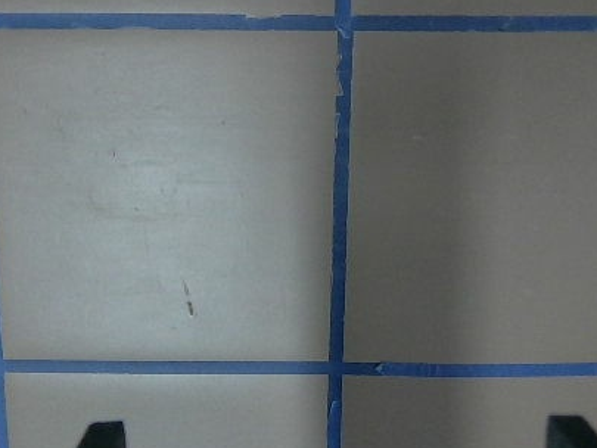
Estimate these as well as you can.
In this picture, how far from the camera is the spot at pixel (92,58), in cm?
43.5 cm
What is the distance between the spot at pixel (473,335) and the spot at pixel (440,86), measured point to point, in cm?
17.7 cm
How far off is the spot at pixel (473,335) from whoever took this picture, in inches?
19.3 in
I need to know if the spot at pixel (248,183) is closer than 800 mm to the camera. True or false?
True
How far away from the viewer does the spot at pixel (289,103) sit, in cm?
44.6 cm
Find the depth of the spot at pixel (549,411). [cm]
50.8 cm
